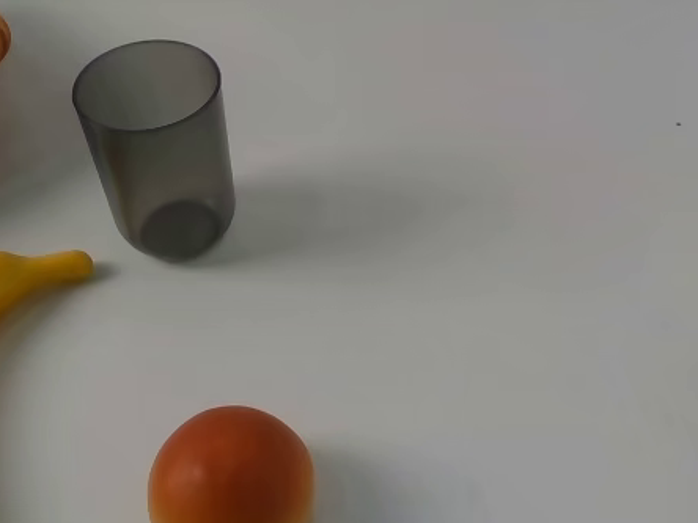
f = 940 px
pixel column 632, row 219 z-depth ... 20.1 in
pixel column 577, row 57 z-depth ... 23.8 in
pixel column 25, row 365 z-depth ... 17.7 in
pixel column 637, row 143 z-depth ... 21.7 in
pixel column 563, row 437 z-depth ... 16.7 in
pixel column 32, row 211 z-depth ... 20.6 in
